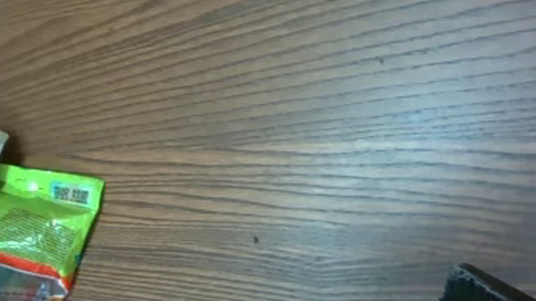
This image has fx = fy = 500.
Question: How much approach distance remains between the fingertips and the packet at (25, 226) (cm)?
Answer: 24.4

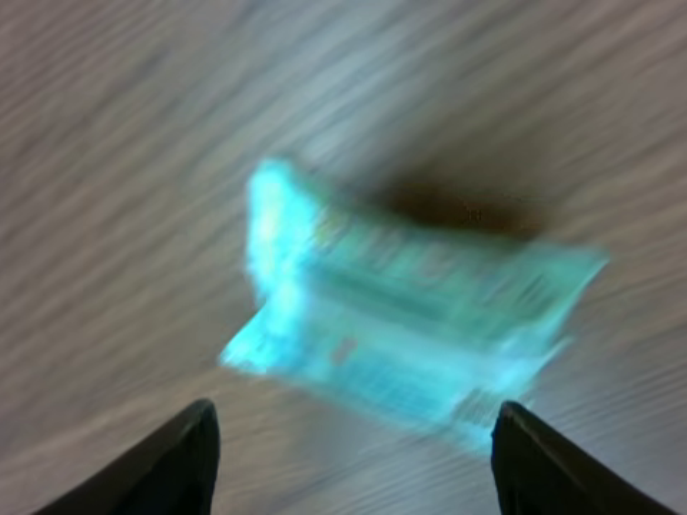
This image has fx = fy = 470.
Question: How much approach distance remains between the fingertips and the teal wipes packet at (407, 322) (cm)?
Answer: 7.4

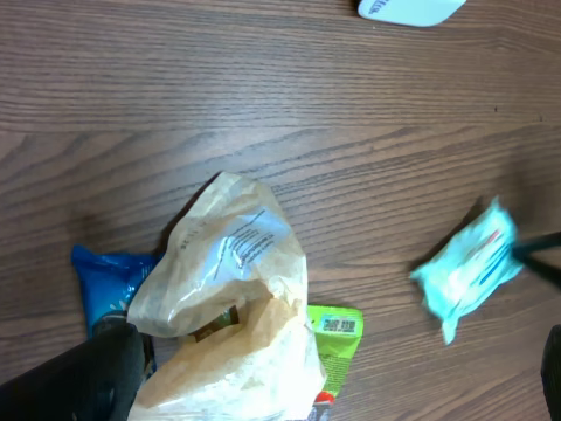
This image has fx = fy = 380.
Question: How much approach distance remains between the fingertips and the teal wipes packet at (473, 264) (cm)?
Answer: 23.3

